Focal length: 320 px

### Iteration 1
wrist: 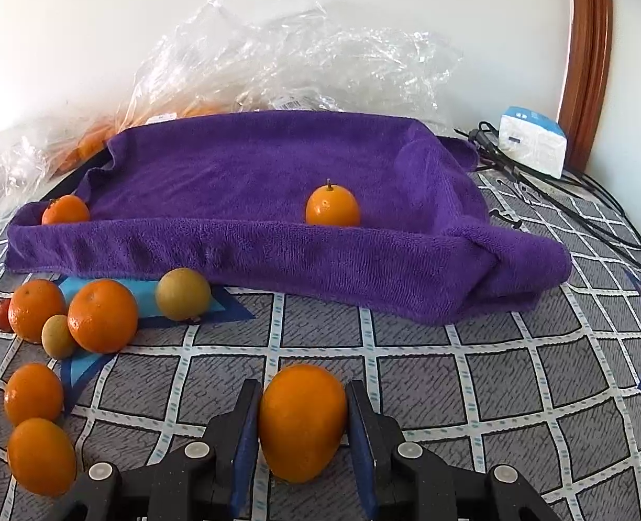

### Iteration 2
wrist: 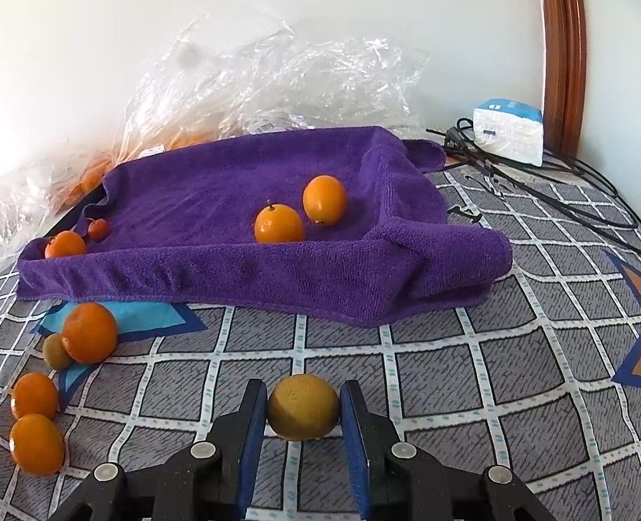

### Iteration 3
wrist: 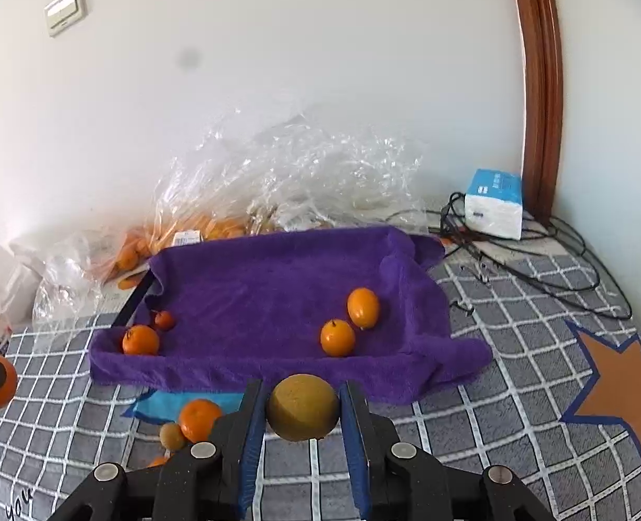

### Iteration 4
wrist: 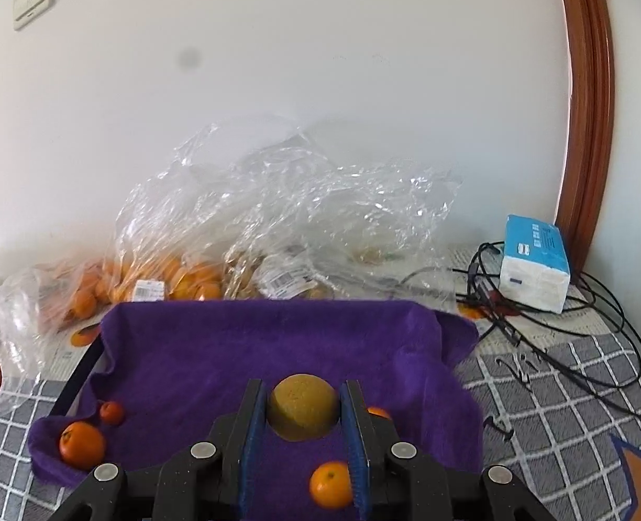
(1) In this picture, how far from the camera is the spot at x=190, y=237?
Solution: About 38.5 cm from the camera.
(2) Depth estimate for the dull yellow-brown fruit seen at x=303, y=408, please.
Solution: Its depth is about 10.2 cm.
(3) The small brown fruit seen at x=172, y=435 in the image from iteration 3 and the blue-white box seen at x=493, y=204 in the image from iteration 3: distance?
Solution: Best guess: 47.0 cm.
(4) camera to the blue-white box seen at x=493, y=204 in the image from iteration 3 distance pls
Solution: Its depth is about 40.8 cm.
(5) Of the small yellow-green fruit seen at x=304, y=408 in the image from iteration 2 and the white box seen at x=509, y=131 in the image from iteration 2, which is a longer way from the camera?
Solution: Farther: the white box
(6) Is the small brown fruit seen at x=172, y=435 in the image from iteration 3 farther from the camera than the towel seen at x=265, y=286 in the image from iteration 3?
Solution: No.
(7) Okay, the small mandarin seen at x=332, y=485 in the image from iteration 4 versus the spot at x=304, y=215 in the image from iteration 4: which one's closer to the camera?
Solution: That's the small mandarin seen at x=332, y=485 in the image from iteration 4.
